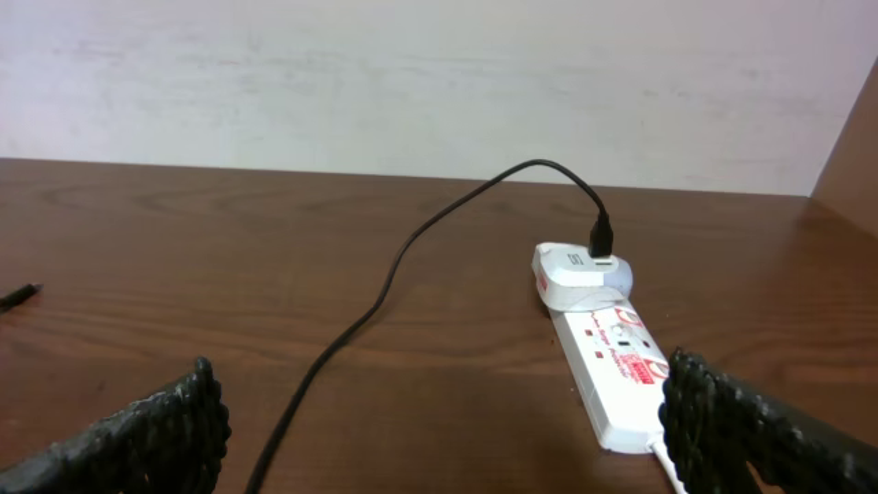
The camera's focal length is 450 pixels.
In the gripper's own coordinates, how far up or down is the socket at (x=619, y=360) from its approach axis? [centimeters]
down: 12.5 centimeters
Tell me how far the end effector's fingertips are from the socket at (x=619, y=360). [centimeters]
24.5 centimeters
